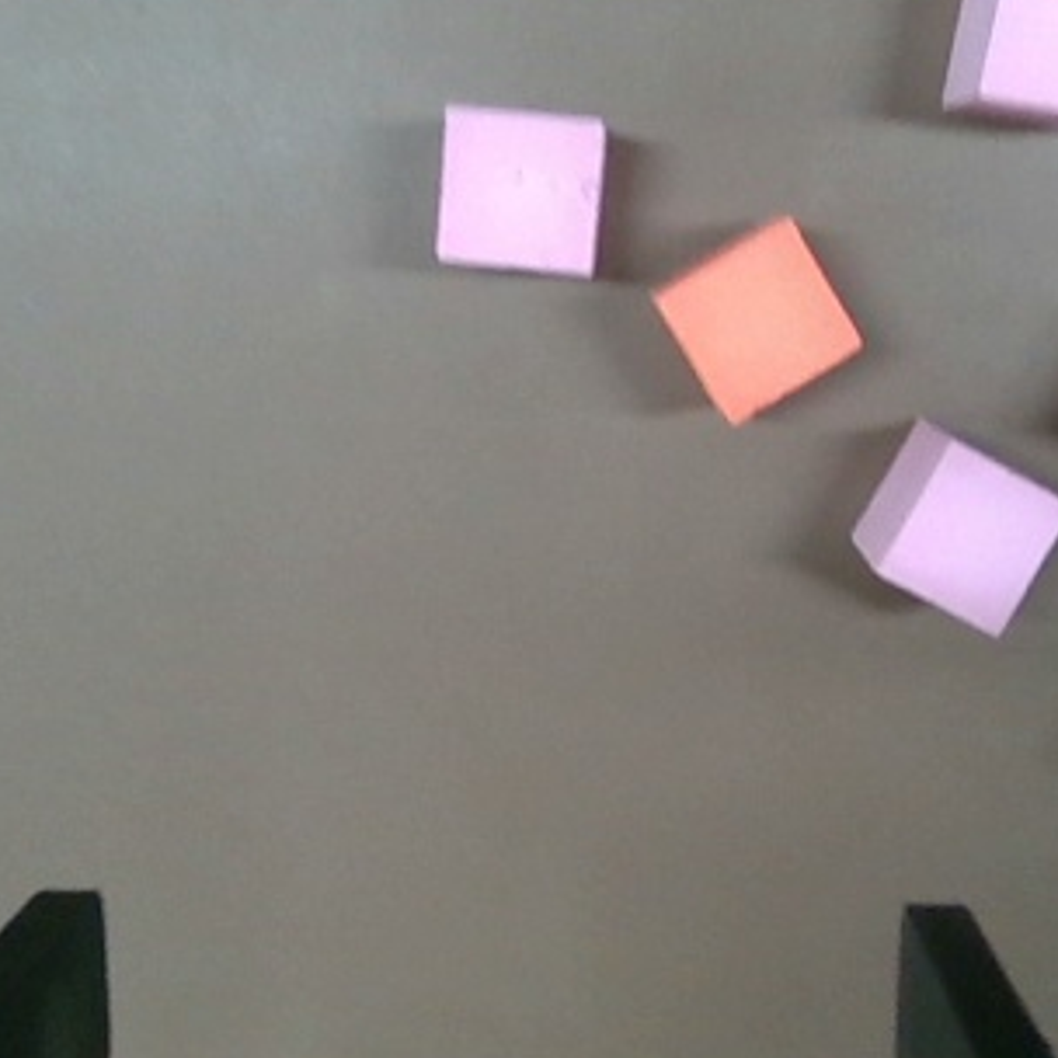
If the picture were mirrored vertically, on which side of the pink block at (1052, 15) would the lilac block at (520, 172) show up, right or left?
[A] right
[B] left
B
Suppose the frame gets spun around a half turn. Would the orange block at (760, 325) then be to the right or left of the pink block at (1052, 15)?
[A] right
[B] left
A
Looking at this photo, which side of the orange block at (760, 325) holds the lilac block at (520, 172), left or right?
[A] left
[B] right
A
